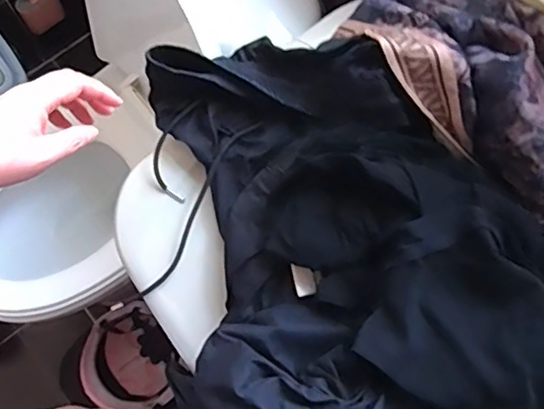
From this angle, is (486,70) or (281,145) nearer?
(486,70)

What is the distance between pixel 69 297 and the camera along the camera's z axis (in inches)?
37.50

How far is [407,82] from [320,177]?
109 millimetres

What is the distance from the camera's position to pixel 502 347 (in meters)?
0.420

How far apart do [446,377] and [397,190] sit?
14.2 cm

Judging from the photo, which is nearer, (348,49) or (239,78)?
(348,49)

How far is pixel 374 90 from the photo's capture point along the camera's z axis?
50.4 centimetres

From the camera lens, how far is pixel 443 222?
0.451 m

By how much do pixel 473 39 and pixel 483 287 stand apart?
8.33 inches

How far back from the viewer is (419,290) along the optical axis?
0.436 m

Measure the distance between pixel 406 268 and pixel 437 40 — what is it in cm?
19.5

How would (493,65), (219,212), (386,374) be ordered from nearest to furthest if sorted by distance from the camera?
1. (386,374)
2. (493,65)
3. (219,212)

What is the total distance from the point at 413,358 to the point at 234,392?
129mm

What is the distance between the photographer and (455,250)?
0.446 m

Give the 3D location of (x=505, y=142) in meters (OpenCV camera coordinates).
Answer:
(0.190, -0.051, 0.489)

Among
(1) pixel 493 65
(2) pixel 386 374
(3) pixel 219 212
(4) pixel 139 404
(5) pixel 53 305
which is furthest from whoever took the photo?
(4) pixel 139 404

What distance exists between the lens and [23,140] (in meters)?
0.416

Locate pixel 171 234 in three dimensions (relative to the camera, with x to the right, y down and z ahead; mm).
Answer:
(-102, 30, 575)

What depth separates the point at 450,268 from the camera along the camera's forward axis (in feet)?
1.448

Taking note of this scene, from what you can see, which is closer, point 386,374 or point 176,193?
point 386,374

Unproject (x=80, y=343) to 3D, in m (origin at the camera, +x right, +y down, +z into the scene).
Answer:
(-0.407, 0.295, 1.208)

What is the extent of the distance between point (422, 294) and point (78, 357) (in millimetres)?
961

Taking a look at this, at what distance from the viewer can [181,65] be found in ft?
1.858
